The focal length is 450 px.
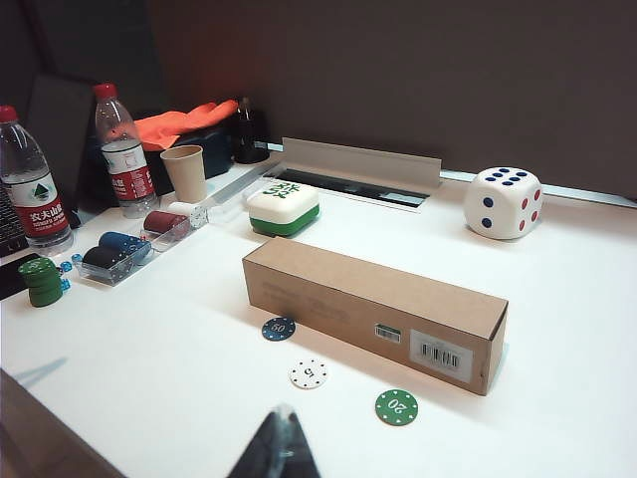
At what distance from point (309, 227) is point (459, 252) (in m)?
0.238

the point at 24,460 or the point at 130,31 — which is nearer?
the point at 24,460

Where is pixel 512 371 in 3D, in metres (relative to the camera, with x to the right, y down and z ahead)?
(0.182, 0.130, 0.440)

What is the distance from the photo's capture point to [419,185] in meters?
0.834

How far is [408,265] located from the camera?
0.612 m

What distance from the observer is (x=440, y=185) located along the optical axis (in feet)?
2.710

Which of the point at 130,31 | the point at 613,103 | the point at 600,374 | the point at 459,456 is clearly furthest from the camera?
the point at 130,31

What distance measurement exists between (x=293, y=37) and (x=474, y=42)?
1.160ft

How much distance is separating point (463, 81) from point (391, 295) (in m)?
0.454

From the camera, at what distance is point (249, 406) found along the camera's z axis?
42.8 cm

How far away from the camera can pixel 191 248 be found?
27.67 inches

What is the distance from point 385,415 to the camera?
40.7 centimetres

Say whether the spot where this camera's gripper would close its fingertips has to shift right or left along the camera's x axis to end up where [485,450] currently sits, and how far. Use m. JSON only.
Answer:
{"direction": "right", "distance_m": 0.140}

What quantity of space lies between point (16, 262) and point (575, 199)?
0.889 metres

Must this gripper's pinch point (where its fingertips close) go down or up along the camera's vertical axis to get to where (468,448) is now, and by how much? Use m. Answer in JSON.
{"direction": "down", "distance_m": 0.136}

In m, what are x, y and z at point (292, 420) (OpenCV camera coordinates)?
(-0.029, 0.166, 0.411)

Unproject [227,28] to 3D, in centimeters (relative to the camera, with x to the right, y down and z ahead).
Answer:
(-20.5, -44.3, 96.3)

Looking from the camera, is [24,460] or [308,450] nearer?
[308,450]

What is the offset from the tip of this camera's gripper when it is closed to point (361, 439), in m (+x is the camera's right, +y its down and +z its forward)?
(0.041, 0.136, 0.293)

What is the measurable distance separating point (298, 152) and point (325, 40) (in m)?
0.232

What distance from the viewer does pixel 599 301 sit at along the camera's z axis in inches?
20.42

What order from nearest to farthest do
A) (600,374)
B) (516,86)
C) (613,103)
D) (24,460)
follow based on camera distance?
(600,374)
(24,460)
(613,103)
(516,86)

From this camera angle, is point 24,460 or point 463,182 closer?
point 24,460

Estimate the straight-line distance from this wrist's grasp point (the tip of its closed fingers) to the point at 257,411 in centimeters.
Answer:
35.4

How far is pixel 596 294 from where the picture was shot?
529 millimetres

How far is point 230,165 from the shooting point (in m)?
0.994

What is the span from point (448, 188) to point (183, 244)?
46.7 cm
